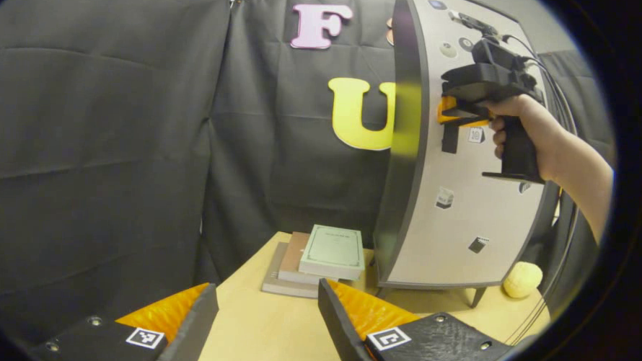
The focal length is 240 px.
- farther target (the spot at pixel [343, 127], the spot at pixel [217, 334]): spot at pixel [343, 127]
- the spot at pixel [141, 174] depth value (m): 0.62
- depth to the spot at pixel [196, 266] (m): 0.97
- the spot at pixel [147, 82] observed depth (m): 0.56
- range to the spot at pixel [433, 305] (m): 0.56
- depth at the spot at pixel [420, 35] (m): 0.36
